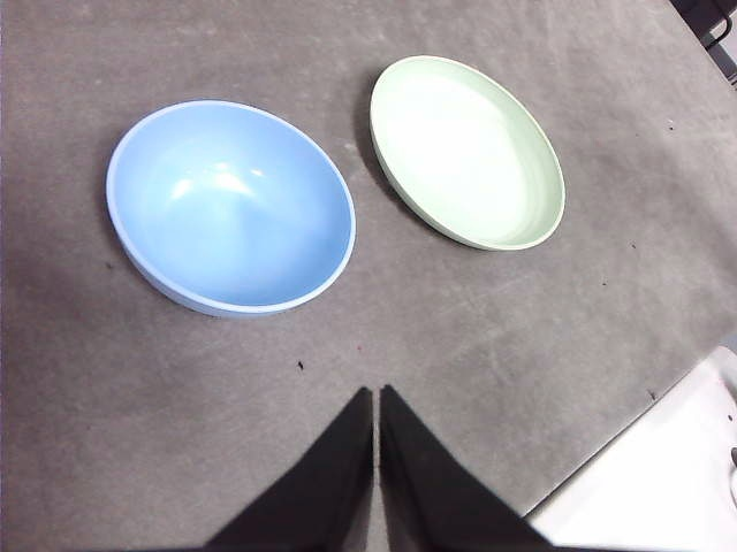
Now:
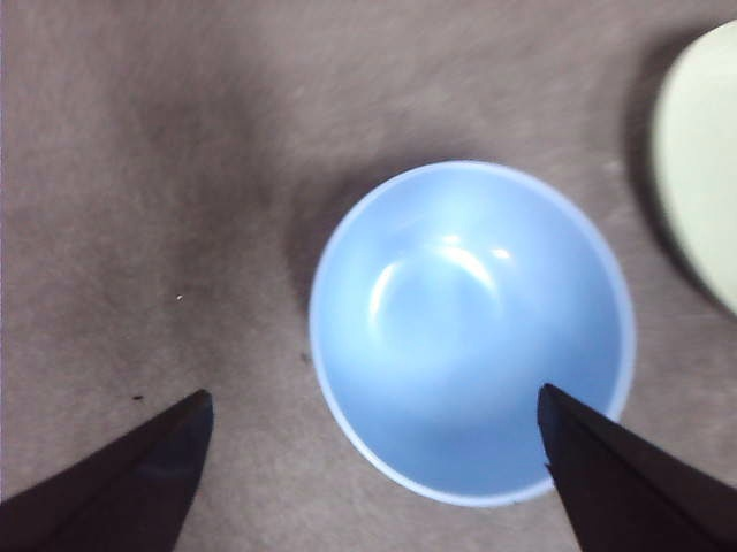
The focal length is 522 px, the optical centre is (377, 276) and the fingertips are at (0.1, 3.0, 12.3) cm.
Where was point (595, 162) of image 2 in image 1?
[336, 143]
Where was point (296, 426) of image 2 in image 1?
[104, 317]
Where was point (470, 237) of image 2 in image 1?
[237, 163]
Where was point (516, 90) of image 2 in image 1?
[273, 94]
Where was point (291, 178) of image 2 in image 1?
[94, 139]
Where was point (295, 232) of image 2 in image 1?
[97, 175]
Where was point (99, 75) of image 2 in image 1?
out of view
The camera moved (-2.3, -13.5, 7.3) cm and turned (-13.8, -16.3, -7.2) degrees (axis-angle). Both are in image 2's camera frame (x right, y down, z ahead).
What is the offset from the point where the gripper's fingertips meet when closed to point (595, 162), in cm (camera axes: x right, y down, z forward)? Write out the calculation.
Same point in image 1: (336, 143)
Lens distortion: small
Corrected for the turn = (336, 143) rotated by (13.8, 16.3, 7.2) degrees = (518, -3)
Shift in y = -3 - 162 = -165 px
Pixels from centre = -3 - 276 = -279 px
Depth = (focal length · move down - pixels from centre · move ahead) / shift = (522 · (-13.5) - (-279) · 7.3) / (-165) = (-7047 - (-2036.7)) / (-165) = -5010.3 / (-165) = 30.4 cm
Right of the camera = (x - centre x) · depth / focal length = (595 - 377) · 30.4 / 522 = 12.7 cm
Down from the camera = (y - centre y) · depth / focal length = (162 - 276) · 30.4 / 522 = -6.6 cm
Offset = (right, down, depth) - fingertips = (12.7, -6.6, 30.4) - (0.1, 3.0, 12.3) = (12.6, -9.6, 18.1) cm
Between the fingers? no
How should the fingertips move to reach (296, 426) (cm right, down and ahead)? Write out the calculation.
Same point in image 1: (104, 317)
Lens distortion: small
Corrected for the turn = (104, 317) rotated by (13.8, 16.3, 7.2) degrees = (275, 169)
Shift in y = 169 - 426 = -257 px
Pixels from centre = 169 - 276 = -107 px
Depth = (focal length · move down - pixels from centre · move ahead) / shift = (522 · (-13.5) - (-107) · 7.3) / (-257) = (-7047 - (-781.1)) / (-257) = -6265.9 / (-257) = 24.4 cm
Right of the camera = (x - centre x) · depth / focal length = (296 - 377) · 24.4 / 522 = -3.8 cm
Down from the camera = (y - centre y) · depth / focal length = (426 - 276) · 24.4 / 522 = 7.0 cm
Offset = (right, down, depth) - fingertips = (-3.8, 7.0, 24.4) - (0.1, 3.0, 12.3) = (-3.9, 4.0, 12.1) cm
Between the fingers? no
